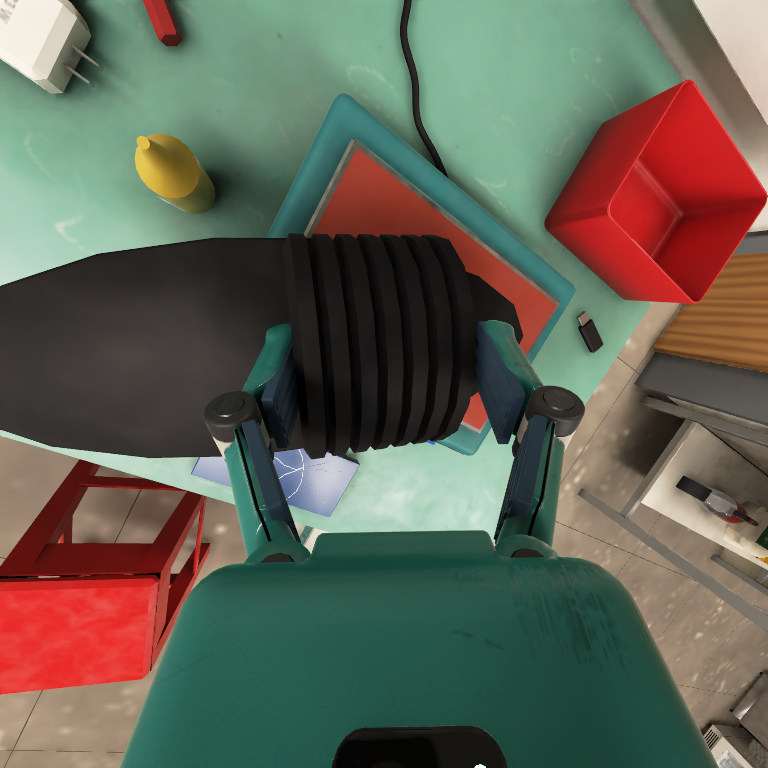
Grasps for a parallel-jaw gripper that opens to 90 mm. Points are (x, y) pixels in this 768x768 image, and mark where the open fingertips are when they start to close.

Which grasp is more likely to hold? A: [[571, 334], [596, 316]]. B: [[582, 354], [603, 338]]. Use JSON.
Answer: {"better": "B", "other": "blocked"}

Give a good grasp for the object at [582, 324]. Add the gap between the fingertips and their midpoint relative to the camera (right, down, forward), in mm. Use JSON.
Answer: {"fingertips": [[571, 311], [600, 351]], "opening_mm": 74, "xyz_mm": [245, -63, 411]}

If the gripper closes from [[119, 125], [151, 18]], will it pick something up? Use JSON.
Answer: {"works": false, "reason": "misses"}

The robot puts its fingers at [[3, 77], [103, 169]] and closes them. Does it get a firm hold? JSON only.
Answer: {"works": false, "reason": "misses"}

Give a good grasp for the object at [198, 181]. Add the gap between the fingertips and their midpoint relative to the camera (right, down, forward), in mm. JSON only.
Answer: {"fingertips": [[141, 187], [187, 139]], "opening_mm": 40, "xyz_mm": [-134, -134, 206]}

